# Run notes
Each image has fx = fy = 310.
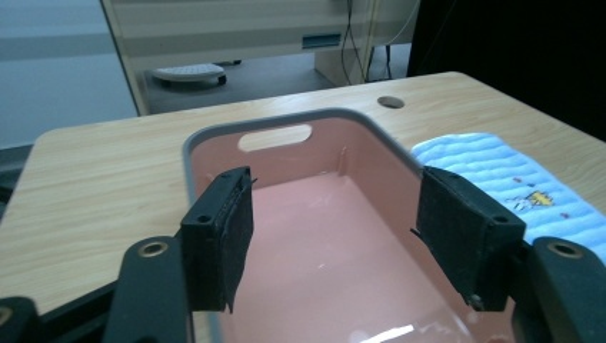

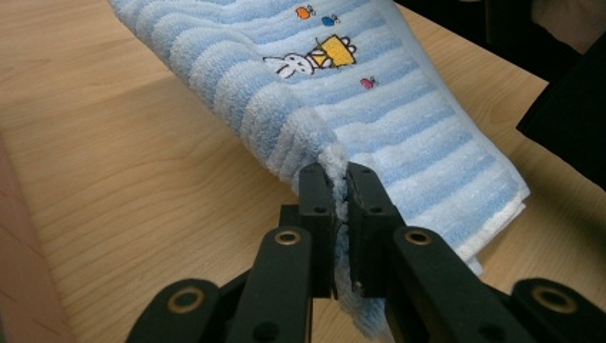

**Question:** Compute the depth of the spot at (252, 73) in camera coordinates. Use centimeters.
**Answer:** 13.6 cm

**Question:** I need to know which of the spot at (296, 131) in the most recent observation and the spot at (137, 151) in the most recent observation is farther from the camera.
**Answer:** the spot at (137, 151) in the most recent observation

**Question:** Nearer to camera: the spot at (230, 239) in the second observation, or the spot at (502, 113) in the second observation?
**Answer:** the spot at (230, 239) in the second observation

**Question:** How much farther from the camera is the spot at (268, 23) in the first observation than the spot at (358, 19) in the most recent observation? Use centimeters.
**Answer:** 117.5 cm

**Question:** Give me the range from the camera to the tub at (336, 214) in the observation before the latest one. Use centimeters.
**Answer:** 33.7 cm

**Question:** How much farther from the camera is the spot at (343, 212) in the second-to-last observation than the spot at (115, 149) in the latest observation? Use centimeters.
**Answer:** 13.4 cm

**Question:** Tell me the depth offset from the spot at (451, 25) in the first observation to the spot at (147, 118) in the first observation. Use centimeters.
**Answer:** -80.3 cm

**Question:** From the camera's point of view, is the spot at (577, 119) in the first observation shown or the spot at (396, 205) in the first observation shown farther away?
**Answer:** the spot at (577, 119) in the first observation shown

